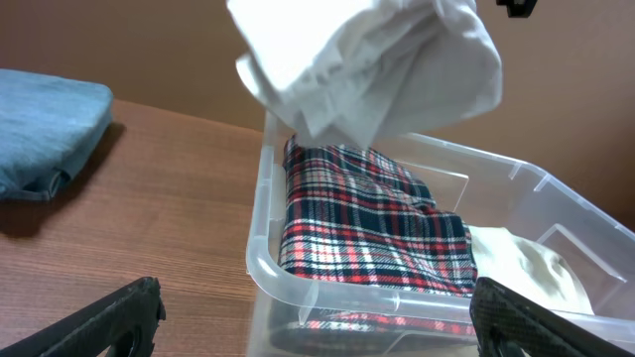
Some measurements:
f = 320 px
The gripper should point straight at the white cloth located at [312, 72]. How far must it move in each in-plane direction, in cm? Tell me briefly. -> Translate 0.4 centimetres left and 4.4 centimetres up.
What's the distance from the claw tips to the blue cloth located at [56, 118], in cm? Tell me briefly. -> It's 41.8 centimetres.
Would moving the gripper 7.5 centimetres in its pointing direction leave it still before the plaid cloth located at [369, 236]? -> yes
How far to the side of the end effector does the plaid cloth located at [369, 236] lie, in cm? Tell me briefly. -> My estimate is 3.9 centimetres right.
The white cloth located at [312, 72]: how far in front of the fingers, along the direction the hand points, in cm? Tell me briefly. -> Still 13.8 centimetres.
